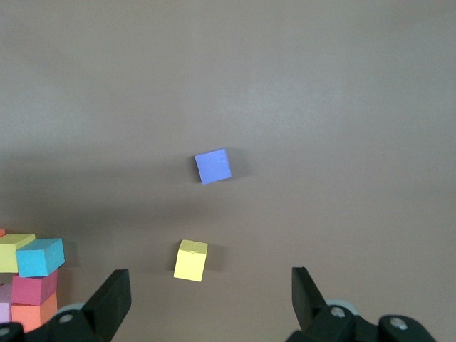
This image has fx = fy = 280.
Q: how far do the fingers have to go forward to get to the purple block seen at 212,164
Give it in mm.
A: 386 mm
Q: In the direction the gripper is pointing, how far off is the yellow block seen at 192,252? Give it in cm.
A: 39.0 cm
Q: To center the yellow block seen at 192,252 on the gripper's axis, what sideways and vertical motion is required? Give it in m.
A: 0.062 m to the left / 0.152 m down
